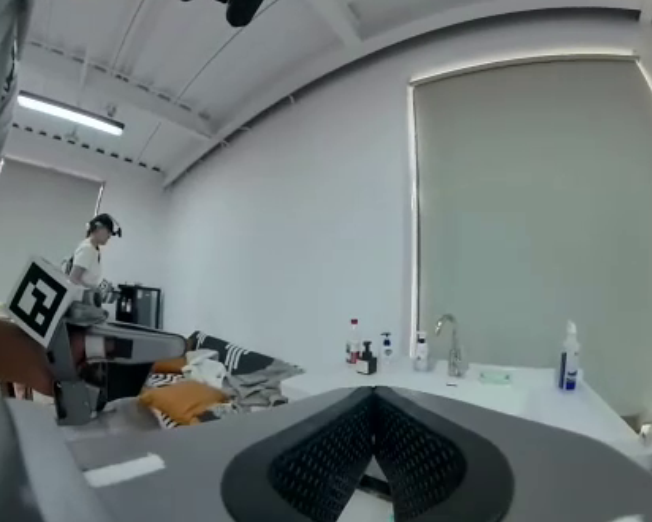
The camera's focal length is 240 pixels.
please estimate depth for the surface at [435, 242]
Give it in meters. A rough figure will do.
1.14 meters or so.
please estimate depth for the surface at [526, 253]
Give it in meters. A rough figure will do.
0.84 meters or so.
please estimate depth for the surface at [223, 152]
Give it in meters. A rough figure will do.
2.47 meters or so.
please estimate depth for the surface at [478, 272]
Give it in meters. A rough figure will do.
0.98 meters or so.
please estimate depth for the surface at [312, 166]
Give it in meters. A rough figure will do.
1.56 meters or so.
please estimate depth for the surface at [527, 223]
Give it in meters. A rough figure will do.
0.85 meters or so.
